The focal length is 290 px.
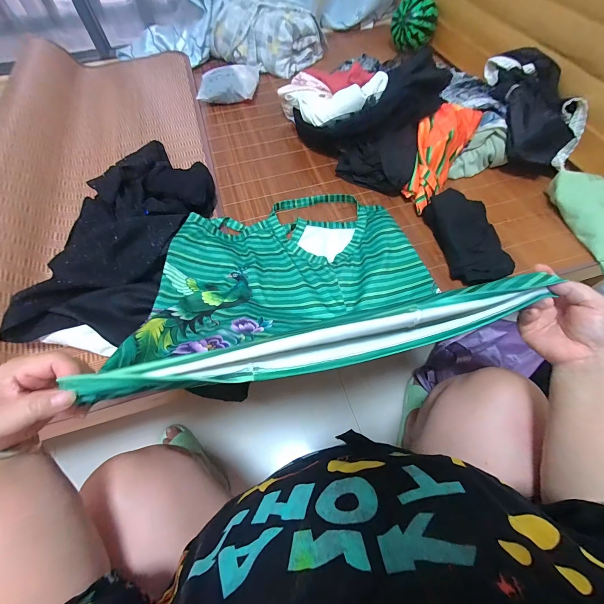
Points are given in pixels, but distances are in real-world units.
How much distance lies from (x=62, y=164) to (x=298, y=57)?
0.820m

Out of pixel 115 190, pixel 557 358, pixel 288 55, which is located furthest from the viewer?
pixel 288 55

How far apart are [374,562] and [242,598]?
9.2 cm

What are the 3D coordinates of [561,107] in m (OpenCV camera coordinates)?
(0.614, -0.460, 0.684)

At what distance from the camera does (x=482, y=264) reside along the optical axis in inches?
20.69

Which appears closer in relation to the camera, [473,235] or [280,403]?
[473,235]

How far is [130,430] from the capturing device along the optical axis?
3.251ft

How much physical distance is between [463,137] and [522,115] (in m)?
0.124

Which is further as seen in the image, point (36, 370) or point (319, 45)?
point (319, 45)

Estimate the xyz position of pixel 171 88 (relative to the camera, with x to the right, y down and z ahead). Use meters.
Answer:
(-0.435, -0.713, 0.966)

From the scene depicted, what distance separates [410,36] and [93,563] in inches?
59.25

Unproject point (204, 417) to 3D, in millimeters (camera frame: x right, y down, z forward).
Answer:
(-261, 308, 773)

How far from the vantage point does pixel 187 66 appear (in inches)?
40.63

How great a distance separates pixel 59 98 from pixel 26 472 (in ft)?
3.817

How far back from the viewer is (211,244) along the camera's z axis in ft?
1.914

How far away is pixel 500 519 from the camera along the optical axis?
21.0 cm

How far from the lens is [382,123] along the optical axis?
2.140 ft

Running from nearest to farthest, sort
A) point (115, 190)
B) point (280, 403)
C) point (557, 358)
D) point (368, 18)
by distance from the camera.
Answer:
point (557, 358) < point (115, 190) < point (280, 403) < point (368, 18)

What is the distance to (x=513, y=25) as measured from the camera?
32.95 inches

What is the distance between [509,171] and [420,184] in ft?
0.853

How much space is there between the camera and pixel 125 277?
505 mm

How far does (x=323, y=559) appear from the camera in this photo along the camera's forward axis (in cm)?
20.4
